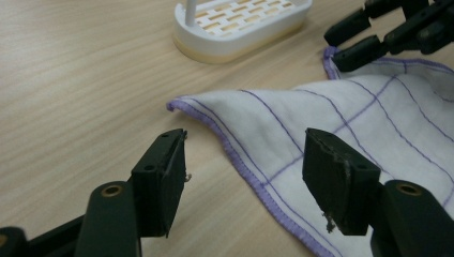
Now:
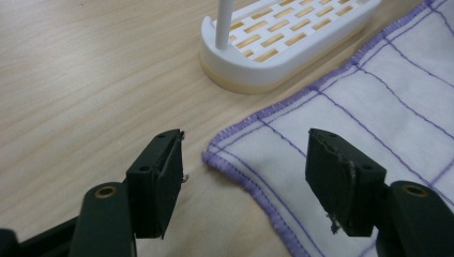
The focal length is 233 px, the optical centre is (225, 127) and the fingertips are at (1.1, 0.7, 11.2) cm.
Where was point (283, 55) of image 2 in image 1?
[235, 34]
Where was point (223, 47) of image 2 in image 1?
[190, 24]
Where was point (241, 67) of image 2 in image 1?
[203, 39]
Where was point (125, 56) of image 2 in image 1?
[112, 30]
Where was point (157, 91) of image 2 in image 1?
[138, 57]
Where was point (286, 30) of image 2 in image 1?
[241, 21]
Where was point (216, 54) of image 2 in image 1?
[185, 29]
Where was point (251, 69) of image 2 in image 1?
[210, 40]
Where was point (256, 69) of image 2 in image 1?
[214, 40]
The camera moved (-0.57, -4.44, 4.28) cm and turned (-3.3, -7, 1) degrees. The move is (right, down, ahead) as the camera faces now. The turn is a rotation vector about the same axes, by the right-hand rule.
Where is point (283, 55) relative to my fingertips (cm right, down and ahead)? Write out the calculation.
Same point in image 1: (235, 34)
Lens distortion: small
Without the rotation = (235, 34) rotated by (3.3, 7, -1) degrees = (263, 16)
Parallax in y = 16 − 55 = -39 px
Pixels from centre = 16 − 127 = -111 px
Depth = (focal length × move down − pixels from centre × move ahead) ÷ parallax = (233 × (-4.44) − (-111) × 4.28) ÷ (-39) = (-1034.52 − (-475.08)) ÷ (-39) = -559.44 ÷ (-39) = 14.3 cm
Right of the camera = (x − centre x) × depth ÷ focal length = (283 − 225) × 14.3 ÷ 233 = 3.6 cm
Down from the camera = (y − centre y) × depth ÷ focal length = (55 − 127) × 14.3 ÷ 233 = -4.4 cm
Offset = (right, down, depth) − fingertips = (3.6, -4.4, 14.3) − (1.1, 0.7, 11.2) = (2.5, -5.1, 3.1) cm
Between the fingers? no
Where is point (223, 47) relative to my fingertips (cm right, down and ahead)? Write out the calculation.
Same point in image 1: (190, 24)
Lens distortion: small
Without the rotation = (190, 24) rotated by (3.3, 7, -1) degrees = (216, 9)
Parallax in y = 9 − 47 = -38 px
Pixels from centre = 9 − 127 = -118 px
Depth = (focal length × move down − pixels from centre × move ahead) ÷ parallax = (233 × (-4.44) − (-118) × 4.28) ÷ (-38) = (-1034.52 − (-505.04)) ÷ (-38) = -529.48 ÷ (-38) = 13.9 cm
Right of the camera = (x − centre x) × depth ÷ focal length = (223 − 225) × 13.9 ÷ 233 = -0.1 cm
Down from the camera = (y − centre y) × depth ÷ focal length = (47 − 127) × 13.9 ÷ 233 = -4.8 cm
Offset = (right, down, depth) − fingertips = (-0.1, -4.8, 13.9) − (1.1, 0.7, 11.2) = (-1.2, -5.5, 2.7) cm
Between the fingers? no
